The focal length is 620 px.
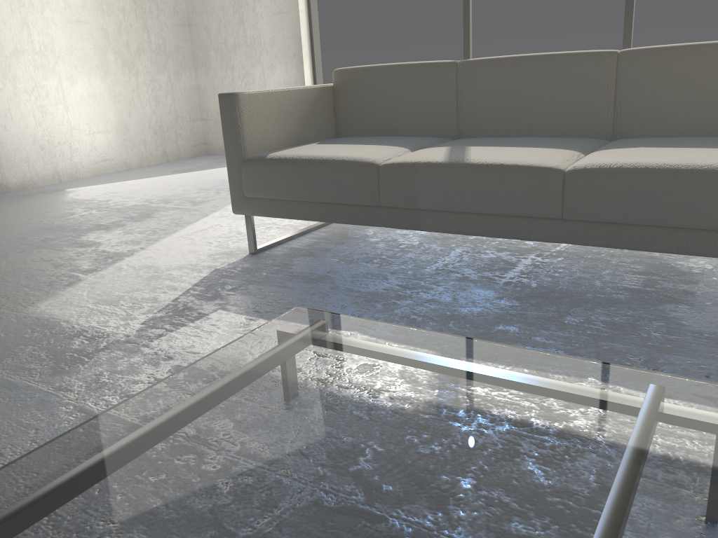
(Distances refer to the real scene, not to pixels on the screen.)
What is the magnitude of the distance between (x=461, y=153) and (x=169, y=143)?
3967 millimetres

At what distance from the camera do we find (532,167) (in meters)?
1.68

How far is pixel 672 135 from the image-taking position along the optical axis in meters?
2.00

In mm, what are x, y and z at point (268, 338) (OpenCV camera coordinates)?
(-161, 125, 1111)

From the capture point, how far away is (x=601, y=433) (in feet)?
2.53

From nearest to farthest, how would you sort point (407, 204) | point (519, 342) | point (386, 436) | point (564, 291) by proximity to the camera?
point (386, 436)
point (519, 342)
point (564, 291)
point (407, 204)

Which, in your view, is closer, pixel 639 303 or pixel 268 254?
pixel 639 303

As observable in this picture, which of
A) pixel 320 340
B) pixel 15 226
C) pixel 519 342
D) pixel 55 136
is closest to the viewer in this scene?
pixel 320 340

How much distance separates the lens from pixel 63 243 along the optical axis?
2702 millimetres

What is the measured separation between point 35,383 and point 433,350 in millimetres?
959

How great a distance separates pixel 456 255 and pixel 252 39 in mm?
3533

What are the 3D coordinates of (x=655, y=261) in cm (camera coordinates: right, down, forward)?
(95, -2, 199)

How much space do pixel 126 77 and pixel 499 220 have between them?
4035 millimetres

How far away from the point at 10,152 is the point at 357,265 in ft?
10.5

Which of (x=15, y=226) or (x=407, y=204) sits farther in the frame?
(x=15, y=226)

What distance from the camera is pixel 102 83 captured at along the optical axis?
4688 millimetres

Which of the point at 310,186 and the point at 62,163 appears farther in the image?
the point at 62,163

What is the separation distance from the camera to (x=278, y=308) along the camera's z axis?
179cm

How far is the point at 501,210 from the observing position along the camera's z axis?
174 centimetres

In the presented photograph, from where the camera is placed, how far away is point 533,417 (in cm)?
82

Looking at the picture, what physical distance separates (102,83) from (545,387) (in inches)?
184

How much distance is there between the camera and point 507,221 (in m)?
1.76

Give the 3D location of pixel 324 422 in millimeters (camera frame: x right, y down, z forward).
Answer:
(-46, 205, 834)
